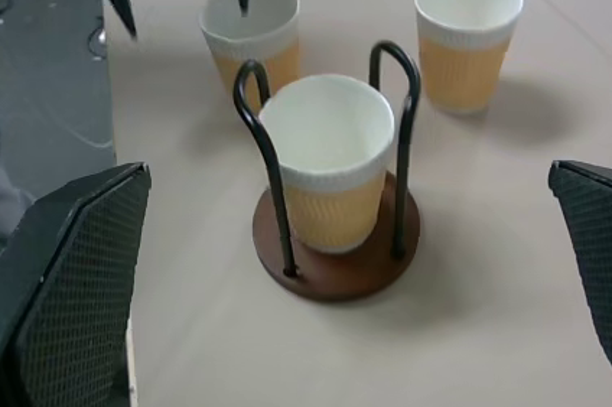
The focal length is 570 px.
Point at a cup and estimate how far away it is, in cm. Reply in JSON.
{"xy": [468, 9], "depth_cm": 40.9}
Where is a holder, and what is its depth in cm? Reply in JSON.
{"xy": [357, 273], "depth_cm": 32.6}
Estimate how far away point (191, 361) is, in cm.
30.8
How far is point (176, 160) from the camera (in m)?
0.415
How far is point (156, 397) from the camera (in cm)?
29.6
